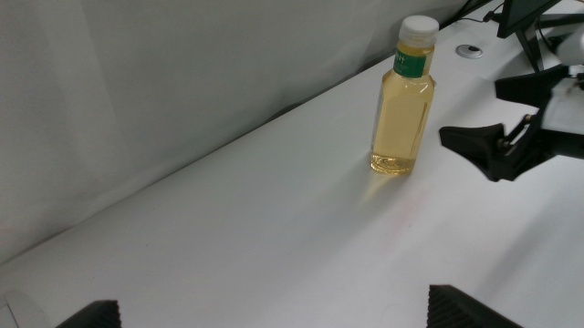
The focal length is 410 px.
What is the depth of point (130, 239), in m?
0.465
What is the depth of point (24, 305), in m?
0.421
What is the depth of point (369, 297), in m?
0.406
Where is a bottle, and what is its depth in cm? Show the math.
Position in the image: (406, 94)
Edge pixels: (380, 90), (431, 99)
Size in pixels = √((431 − 380)² + (99 − 90)²) = 52 px
Real size ≈ 5.7 cm
Depth = focal length × real size / size in pixels = 410 × 5.7 / 52 = 44.9 cm
